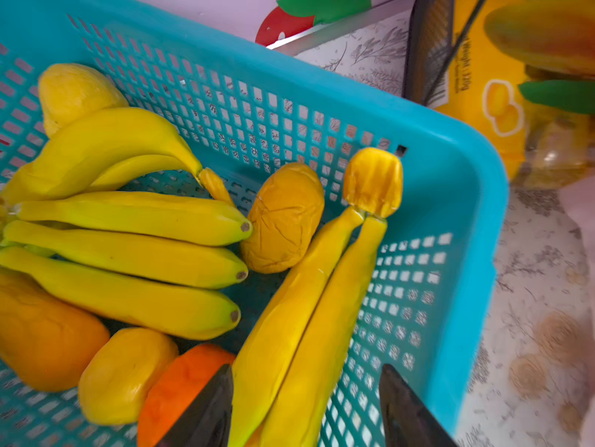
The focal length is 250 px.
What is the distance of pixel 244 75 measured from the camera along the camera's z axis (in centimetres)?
15.6

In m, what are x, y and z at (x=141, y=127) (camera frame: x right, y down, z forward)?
(-0.116, -0.067, 0.195)

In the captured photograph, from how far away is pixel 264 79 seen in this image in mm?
152

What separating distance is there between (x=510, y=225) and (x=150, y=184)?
336mm

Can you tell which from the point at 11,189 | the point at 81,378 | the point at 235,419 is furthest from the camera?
the point at 11,189

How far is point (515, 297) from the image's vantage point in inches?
7.94

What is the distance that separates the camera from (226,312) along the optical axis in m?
0.16

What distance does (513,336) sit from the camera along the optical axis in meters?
0.20

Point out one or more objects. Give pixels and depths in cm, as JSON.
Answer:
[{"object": "blue basket", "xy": [463, 232], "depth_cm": 11.9}]

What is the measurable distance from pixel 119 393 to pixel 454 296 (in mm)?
199

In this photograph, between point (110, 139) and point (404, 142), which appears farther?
point (110, 139)

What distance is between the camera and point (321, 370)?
0.15 meters

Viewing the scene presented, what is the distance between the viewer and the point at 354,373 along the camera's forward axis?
157mm

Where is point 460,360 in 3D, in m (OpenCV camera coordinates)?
(0.071, 0.055, 0.103)

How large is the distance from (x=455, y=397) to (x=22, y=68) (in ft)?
1.12

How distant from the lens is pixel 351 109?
0.461ft

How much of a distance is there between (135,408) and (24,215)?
0.14 m

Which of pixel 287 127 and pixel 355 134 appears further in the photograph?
pixel 287 127
